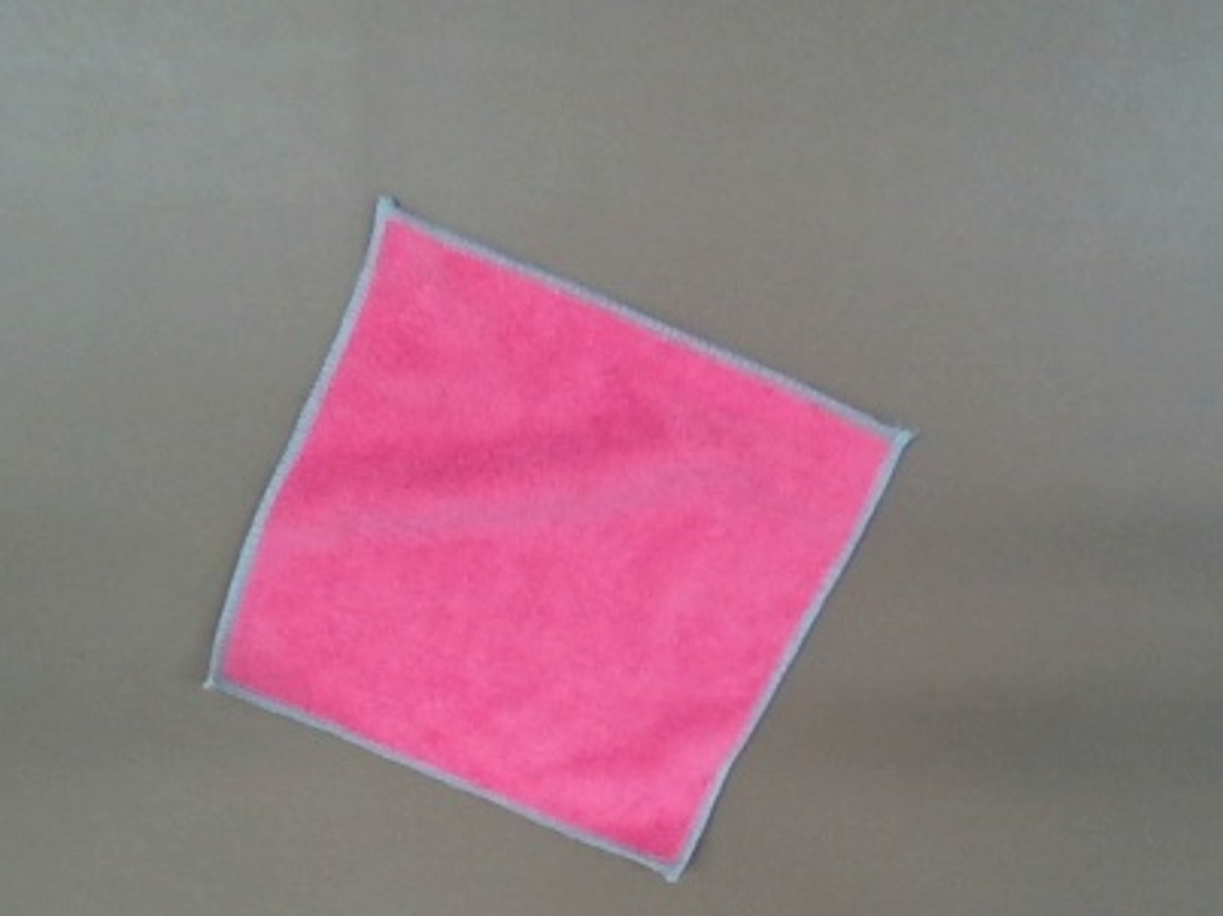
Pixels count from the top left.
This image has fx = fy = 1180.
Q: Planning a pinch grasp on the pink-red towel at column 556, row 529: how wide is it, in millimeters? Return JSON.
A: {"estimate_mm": 239}
